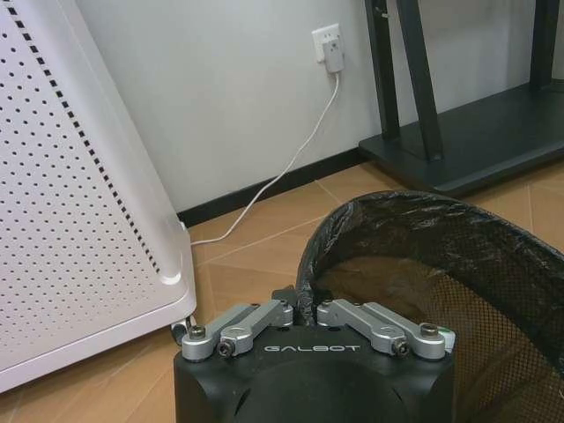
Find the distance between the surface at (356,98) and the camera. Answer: Roughly 107.9 cm.
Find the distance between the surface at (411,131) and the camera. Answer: Roughly 105.8 cm.
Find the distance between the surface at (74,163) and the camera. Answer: Roughly 49.0 cm.
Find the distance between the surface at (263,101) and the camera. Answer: Roughly 100.8 cm.
